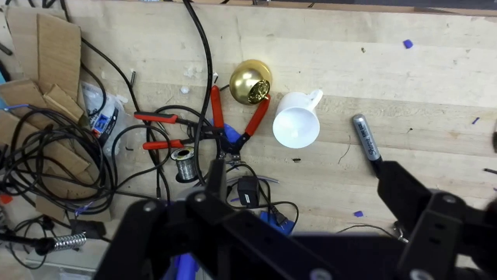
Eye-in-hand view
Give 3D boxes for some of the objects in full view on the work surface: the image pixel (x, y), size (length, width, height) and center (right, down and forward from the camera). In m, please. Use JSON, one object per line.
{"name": "gold metallic cup", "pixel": [250, 81], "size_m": [0.062, 0.062, 0.066], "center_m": [0.005, -0.099, 0.471]}
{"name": "white mug", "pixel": [296, 125], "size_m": [0.086, 0.070, 0.083], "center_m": [0.081, -0.047, 0.476]}

